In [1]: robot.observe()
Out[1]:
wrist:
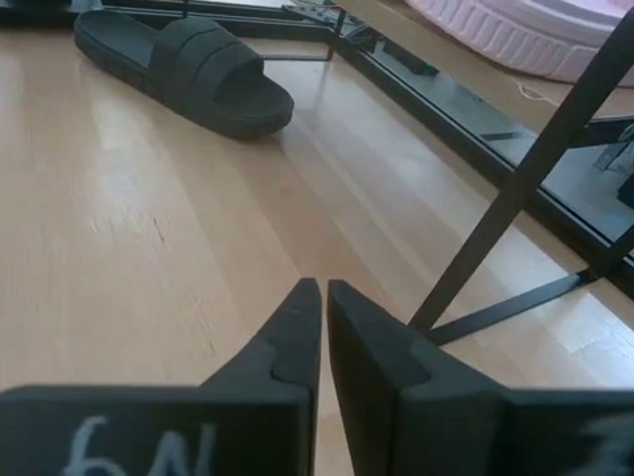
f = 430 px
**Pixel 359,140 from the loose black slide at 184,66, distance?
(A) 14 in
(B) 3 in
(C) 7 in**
C

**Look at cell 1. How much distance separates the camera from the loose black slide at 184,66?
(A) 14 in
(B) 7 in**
A

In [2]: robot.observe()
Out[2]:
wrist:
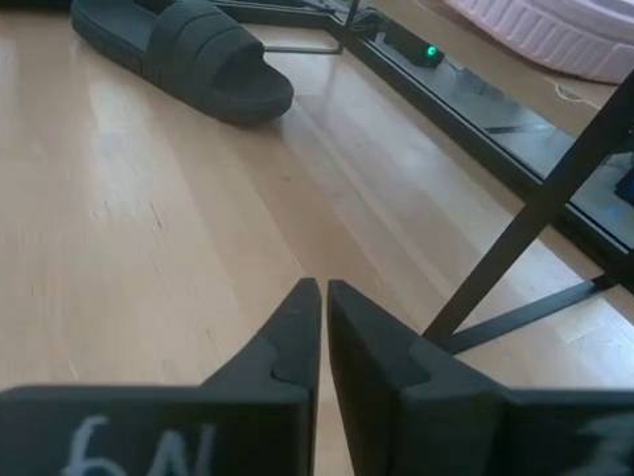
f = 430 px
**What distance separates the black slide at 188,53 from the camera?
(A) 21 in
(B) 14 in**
B

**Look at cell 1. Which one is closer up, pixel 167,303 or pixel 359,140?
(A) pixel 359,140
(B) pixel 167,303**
B

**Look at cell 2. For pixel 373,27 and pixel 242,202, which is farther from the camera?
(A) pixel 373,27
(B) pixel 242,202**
A

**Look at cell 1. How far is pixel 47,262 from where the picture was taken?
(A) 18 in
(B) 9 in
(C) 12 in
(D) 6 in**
B

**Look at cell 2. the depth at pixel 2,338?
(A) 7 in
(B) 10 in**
A

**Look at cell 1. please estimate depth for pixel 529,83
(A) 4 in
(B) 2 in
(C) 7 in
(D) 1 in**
C

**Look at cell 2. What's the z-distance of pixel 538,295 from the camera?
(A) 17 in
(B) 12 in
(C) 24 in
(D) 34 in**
B

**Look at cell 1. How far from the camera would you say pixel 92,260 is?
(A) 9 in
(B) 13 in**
A

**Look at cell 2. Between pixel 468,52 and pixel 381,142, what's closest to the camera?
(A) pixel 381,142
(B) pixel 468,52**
B

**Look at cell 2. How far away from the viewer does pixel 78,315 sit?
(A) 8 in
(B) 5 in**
A

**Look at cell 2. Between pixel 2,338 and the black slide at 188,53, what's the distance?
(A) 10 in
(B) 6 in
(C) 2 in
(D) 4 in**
A

